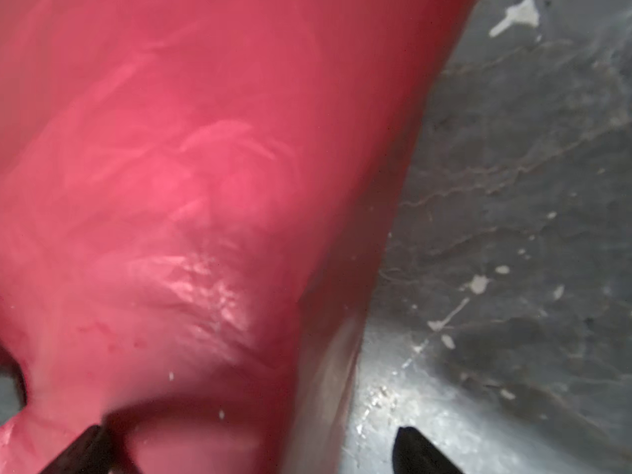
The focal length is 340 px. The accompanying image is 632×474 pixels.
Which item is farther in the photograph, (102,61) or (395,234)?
(395,234)

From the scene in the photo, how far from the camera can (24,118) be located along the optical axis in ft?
0.220

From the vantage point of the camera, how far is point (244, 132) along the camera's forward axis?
0.188 ft

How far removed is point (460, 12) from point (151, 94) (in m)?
0.098

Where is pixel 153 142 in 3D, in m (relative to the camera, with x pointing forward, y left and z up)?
(0.057, 0.030, 0.016)

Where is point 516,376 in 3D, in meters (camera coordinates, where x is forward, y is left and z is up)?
(0.115, -0.060, -0.041)

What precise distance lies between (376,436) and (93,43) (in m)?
0.144

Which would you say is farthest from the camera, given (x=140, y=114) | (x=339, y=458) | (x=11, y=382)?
(x=339, y=458)

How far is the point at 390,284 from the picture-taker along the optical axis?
12.6 centimetres

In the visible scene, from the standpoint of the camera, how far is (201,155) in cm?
6.1

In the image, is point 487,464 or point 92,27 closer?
point 92,27

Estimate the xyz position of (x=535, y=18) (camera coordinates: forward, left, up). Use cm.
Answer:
(10.8, -5.9, 5.7)

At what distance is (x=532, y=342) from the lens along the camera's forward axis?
113mm

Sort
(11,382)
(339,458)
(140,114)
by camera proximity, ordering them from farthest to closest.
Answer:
(339,458)
(11,382)
(140,114)

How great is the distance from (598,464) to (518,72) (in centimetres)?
10.7

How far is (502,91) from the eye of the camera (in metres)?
0.112

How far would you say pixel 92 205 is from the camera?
0.228ft

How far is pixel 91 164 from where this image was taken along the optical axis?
0.066m

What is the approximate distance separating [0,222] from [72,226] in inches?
1.39

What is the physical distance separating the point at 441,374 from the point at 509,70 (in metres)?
0.090

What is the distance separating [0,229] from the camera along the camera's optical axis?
0.282ft

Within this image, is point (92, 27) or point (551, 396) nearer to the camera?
point (92, 27)

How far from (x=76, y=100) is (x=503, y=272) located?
0.122 meters
